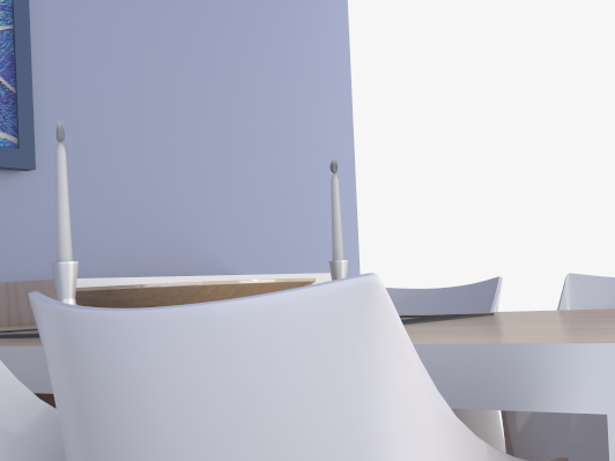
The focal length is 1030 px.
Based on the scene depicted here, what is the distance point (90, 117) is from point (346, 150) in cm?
155

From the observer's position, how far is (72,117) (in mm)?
3430

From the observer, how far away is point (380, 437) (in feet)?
2.78

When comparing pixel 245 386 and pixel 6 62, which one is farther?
pixel 6 62

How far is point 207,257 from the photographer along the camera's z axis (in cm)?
392

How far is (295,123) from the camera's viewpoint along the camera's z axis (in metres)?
4.45

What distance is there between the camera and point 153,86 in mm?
3754

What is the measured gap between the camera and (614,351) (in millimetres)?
957

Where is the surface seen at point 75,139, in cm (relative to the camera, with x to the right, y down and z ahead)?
(-77, -30, 343)

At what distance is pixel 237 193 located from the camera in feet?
13.4

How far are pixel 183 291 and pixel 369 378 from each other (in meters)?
0.93

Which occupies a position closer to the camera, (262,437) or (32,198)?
(262,437)

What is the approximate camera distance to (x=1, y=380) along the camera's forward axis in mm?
1208

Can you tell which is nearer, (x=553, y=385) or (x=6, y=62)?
(x=553, y=385)

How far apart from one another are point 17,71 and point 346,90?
1.95 m

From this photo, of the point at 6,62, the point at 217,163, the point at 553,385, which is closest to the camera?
the point at 553,385

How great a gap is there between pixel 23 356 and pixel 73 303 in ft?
0.51

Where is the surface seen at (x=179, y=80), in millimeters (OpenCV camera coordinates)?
(-480, -563, 3871)

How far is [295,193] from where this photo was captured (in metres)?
4.41

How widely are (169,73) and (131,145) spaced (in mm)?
355

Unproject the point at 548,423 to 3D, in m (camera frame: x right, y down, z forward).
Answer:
(0.51, 0.41, 2.14)

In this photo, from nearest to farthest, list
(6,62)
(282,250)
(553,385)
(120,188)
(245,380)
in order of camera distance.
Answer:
(245,380), (553,385), (6,62), (120,188), (282,250)

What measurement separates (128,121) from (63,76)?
316 millimetres
